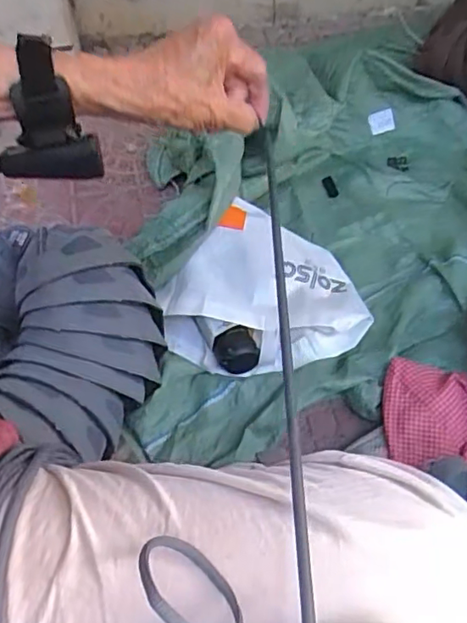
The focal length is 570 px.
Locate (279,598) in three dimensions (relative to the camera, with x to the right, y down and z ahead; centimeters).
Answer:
(2.2, 13.9, 26.4)

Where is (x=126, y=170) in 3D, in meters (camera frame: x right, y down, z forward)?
(-0.194, -0.255, 1.070)

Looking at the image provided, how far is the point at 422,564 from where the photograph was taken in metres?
0.276

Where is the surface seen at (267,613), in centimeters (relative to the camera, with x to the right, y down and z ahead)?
(1.6, 14.6, 26.4)

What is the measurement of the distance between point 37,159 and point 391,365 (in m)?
0.562

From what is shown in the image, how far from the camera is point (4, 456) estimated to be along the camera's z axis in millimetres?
326

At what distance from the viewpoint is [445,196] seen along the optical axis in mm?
1066

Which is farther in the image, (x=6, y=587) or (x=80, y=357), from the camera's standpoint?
(x=80, y=357)

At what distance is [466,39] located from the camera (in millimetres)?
1215

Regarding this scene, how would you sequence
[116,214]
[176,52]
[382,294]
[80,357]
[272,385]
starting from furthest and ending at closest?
[116,214], [382,294], [272,385], [80,357], [176,52]

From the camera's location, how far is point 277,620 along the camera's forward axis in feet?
0.860

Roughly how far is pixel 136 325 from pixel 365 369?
0.328 m

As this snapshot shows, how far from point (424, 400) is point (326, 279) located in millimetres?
241

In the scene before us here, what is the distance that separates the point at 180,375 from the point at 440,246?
1.634 ft

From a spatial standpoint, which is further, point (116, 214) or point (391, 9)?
point (391, 9)

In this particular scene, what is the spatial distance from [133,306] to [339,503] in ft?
1.497

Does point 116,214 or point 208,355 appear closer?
point 208,355

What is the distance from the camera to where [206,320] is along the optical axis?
0.812m

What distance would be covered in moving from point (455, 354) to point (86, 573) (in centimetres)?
71.0

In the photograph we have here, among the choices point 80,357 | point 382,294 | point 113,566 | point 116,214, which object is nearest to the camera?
point 113,566

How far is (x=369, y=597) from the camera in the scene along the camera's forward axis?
26.8cm

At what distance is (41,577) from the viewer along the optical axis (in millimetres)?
275

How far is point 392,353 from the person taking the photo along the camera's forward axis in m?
0.831
